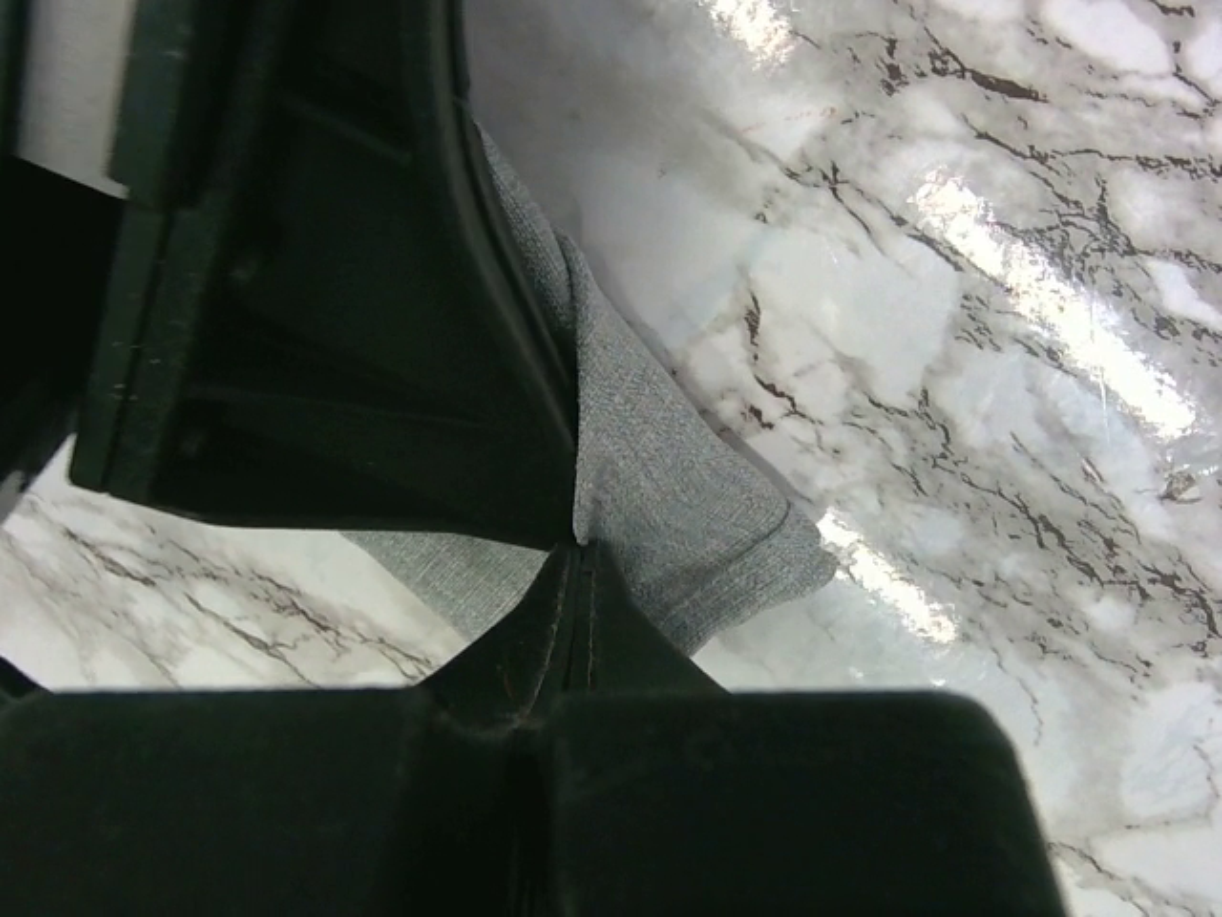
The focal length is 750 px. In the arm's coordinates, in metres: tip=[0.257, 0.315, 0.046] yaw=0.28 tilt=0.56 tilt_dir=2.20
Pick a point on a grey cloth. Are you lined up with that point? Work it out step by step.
Grey cloth: at (711, 545)
Spot straight below the gripper: (616, 503)
Error right in the image ≈ 0.024 m
Error up in the image ≈ -0.001 m
Image right, in the arm's axes = (cos(yaw), sin(yaw)) = (cos(0.28), sin(0.28)) = (0.961, 0.276)
Image up, in the arm's axes = (-sin(yaw), cos(yaw)) = (-0.276, 0.961)
Move = error right * image right + error up * image up = 0.024 * (0.961, 0.276) + (-0.001) * (-0.276, 0.961) = (0.023, 0.006) m
Goal = tip + move = (0.257, 0.315) + (0.023, 0.006) = (0.280, 0.321) m
Distance to move = sqrt(0.023^2 + 0.006^2) = 0.024 m
Lined up (within 0.02 m)? 0.024 >= 0.02, so no
